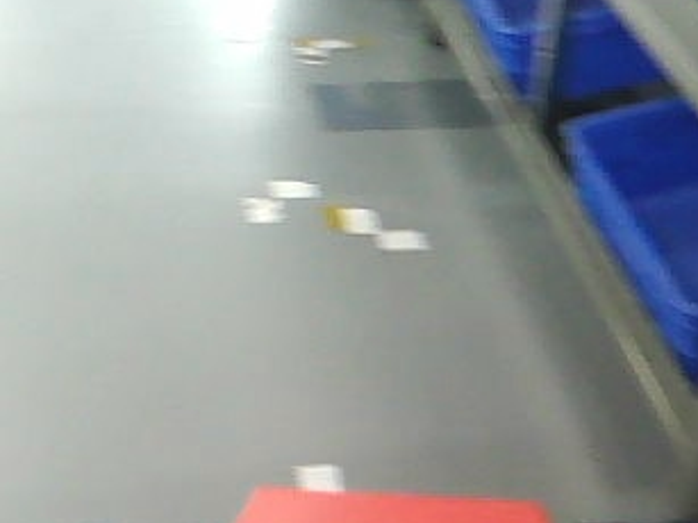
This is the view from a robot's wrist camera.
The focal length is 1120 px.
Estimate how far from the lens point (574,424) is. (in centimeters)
approx. 151cm

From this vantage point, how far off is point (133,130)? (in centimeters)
approx. 201cm

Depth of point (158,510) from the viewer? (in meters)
approx. 1.36m

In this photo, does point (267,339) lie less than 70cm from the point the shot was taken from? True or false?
false

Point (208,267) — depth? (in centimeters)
approx. 173cm

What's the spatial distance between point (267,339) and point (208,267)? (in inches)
approx. 7in

